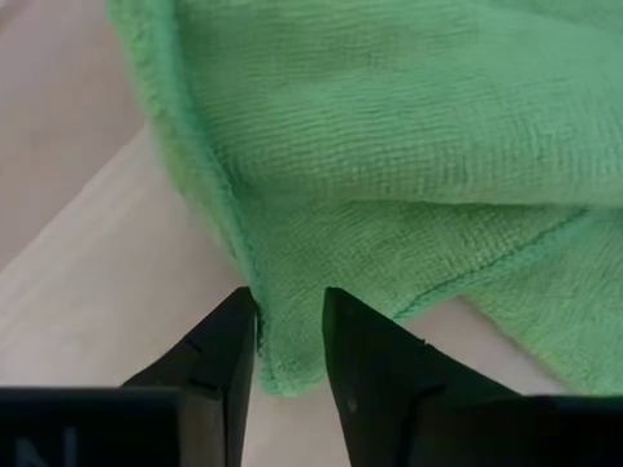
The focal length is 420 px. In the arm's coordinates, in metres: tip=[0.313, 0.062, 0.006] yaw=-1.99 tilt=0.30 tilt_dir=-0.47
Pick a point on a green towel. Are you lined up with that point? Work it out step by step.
Green towel: at (410, 140)
Where the gripper would land: (287, 303)
Gap right in the image ≈ 0.026 m
Gap up in the image ≈ 0.041 m
Image right, in the arm's axes = (cos(yaw), sin(yaw)) = (cos(-1.99), sin(-1.99)) = (-0.407, -0.913)
Image up, in the arm's axes = (-sin(yaw), cos(yaw)) = (0.913, -0.407)
Move = gap right × image right + gap up × image up = 0.026 × (-0.407, -0.913) + 0.041 × (0.913, -0.407) = (0.027, -0.040) m
New position = tip + move = (0.313, 0.062) + (0.027, -0.040) = (0.340, 0.022) m
Length of the move = √(0.027² + (-0.040)²) = 0.048 m
Lined up (within 0.02 m)? 0.048 ≥ 0.02, so no
